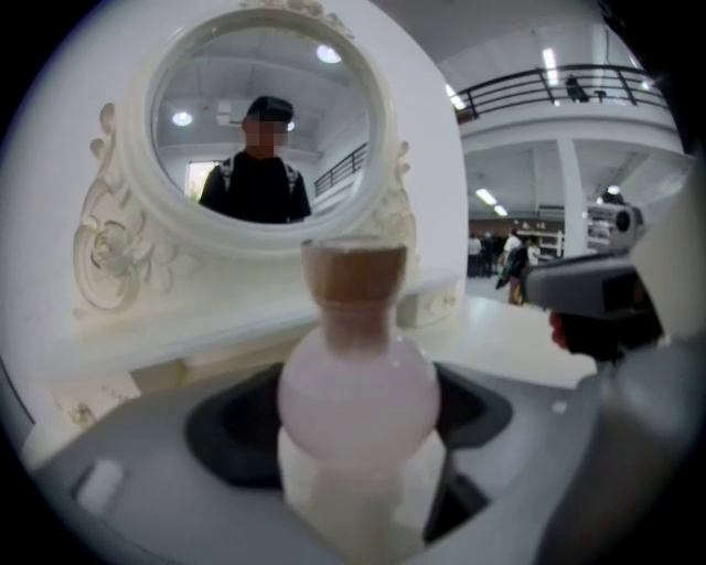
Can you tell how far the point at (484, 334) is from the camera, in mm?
The point at (484, 334) sits about 246 millimetres away.

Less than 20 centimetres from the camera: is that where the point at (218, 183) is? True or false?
false

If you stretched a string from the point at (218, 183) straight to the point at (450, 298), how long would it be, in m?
My estimate is 0.833 metres.

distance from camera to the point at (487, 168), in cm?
The point at (487, 168) sits about 228.4 centimetres away.

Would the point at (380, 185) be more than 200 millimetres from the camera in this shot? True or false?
true

